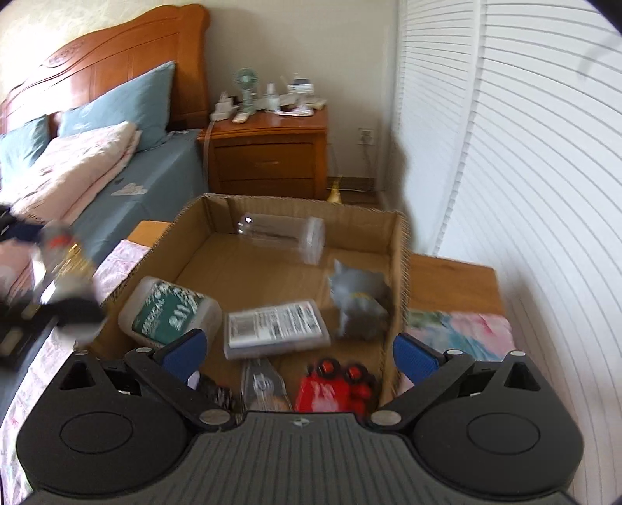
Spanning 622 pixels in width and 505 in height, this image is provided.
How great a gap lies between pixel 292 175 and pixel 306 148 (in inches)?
5.07

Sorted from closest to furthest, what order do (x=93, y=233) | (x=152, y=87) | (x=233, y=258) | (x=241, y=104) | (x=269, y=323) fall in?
1. (x=269, y=323)
2. (x=233, y=258)
3. (x=93, y=233)
4. (x=152, y=87)
5. (x=241, y=104)

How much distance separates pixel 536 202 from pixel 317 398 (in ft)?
1.307

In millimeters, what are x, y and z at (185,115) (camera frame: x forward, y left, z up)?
(1030, 486, 637)

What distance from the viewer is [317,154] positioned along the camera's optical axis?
98.6 cm

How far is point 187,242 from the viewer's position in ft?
1.090

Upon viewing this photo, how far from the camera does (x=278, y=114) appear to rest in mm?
1033

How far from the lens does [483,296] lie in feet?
0.975

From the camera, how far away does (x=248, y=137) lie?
3.084 ft

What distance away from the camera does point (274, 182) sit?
3.549 ft

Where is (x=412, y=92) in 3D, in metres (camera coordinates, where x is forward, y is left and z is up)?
(0.894, -0.420, 0.661)

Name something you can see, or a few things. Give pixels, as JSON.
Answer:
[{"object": "empty clear jar", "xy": [284, 237]}]

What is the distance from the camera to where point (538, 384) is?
0.058 metres

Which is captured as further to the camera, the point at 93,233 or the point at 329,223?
the point at 93,233

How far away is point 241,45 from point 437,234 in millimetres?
1126

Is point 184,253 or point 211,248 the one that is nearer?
point 184,253

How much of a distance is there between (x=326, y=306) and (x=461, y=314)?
0.150m

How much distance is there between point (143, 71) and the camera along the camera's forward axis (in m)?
0.915
